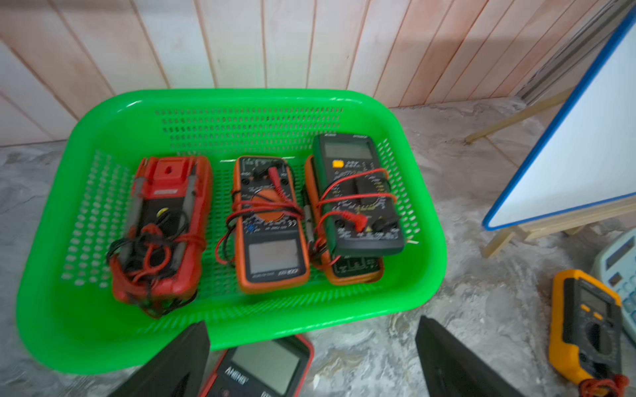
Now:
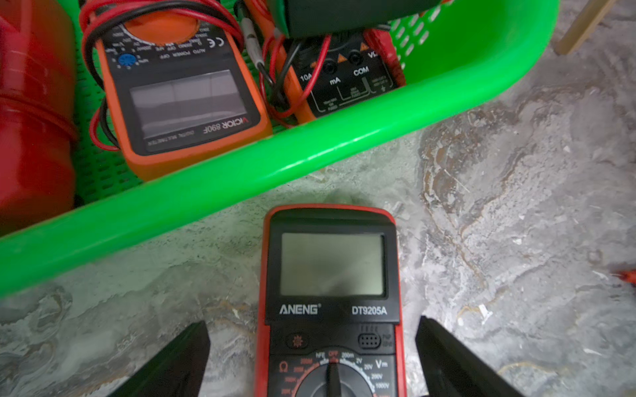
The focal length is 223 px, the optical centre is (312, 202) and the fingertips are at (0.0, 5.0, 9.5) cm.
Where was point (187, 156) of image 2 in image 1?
[268, 286]
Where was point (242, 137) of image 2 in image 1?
[295, 280]
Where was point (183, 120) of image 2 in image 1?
[269, 266]
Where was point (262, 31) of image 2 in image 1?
[314, 217]
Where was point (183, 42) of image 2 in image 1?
[277, 221]
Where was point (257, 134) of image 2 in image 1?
[302, 280]
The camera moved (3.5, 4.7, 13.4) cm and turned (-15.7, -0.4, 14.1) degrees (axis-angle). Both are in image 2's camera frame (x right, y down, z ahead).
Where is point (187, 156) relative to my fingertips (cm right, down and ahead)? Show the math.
In image 1: (268, 286)
Lens distortion: small
Without the rotation = (268, 286) rotated by (15.7, 0.4, -14.1) degrees = (286, 229)
Shift in x = 286 − 187 = 99 px
Pixels from centre = 286 − 312 = -26 px
Depth = (focal length × move right − pixels from centre × move ahead) / shift = (223 × 3.5 − (-26) × 13.4) / 99 = (780.5 − (-348.4)) / 99 = 1128.9 / 99 = 11.4 cm
Right of the camera ≈ -6.4 cm
Down from the camera ≈ -2.2 cm
From the fingertips = (right, down, depth) − fingertips = (-6.4, -2.2, 11.4) − (0.0, 5.0, 9.5) = (-6.4, -7.2, 1.9) cm
Between the fingers? no
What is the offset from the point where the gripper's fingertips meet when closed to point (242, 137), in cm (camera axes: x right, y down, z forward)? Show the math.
In image 1: (295, 280)
Lens distortion: small, but non-square pixels can throw off triangulation
Estimated depth ≈ 11.8 cm
Right of the camera = (x − centre x) × depth / focal length = (242 − 312) × 11.8 / 223 = -3.7 cm
Down from the camera = (y − centre y) × depth / focal length = (137 − 202) × 11.8 / 223 = -3.4 cm
From the fingertips = (right, down, depth) − fingertips = (-3.7, -3.4, 11.8) − (0.0, 5.0, 9.5) = (-3.7, -8.4, 2.3) cm
Between the fingers? no
